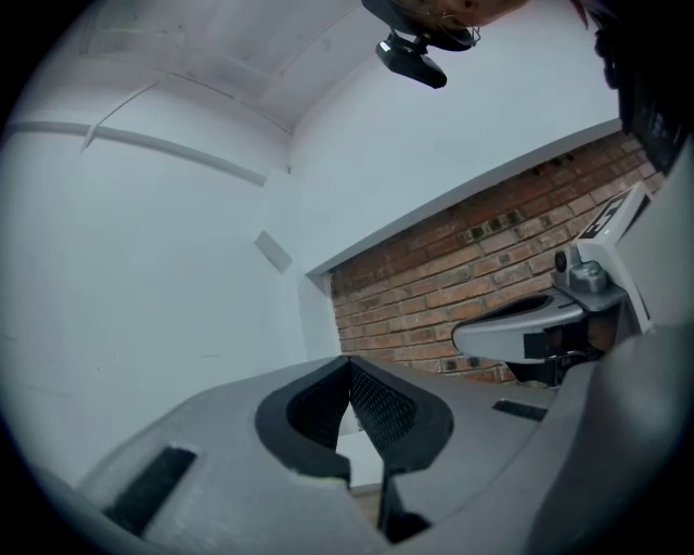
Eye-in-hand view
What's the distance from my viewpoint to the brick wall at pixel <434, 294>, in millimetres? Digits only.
550

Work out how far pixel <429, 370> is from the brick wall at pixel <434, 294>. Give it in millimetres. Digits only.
282

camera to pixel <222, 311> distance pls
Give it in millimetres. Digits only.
611

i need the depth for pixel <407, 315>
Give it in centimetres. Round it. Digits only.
61

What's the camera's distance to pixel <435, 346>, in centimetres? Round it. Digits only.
52

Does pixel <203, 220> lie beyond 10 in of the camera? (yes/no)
Yes.

